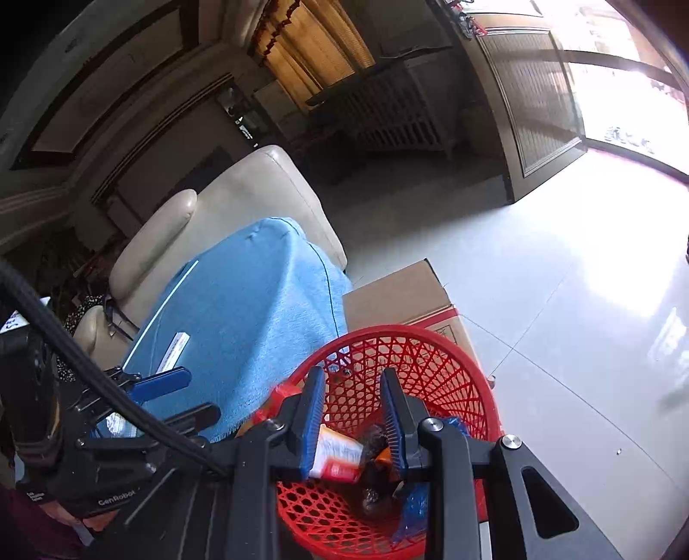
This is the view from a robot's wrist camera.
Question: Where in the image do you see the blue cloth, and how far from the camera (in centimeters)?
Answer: (250, 293), 39.9 cm

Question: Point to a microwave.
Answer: I'd need a view that shows the microwave, and this one doesn't.

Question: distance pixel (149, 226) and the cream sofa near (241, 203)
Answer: 37.3 cm

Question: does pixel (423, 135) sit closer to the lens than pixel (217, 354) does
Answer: No

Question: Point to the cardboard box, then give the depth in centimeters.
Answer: (401, 293), 48.4 cm

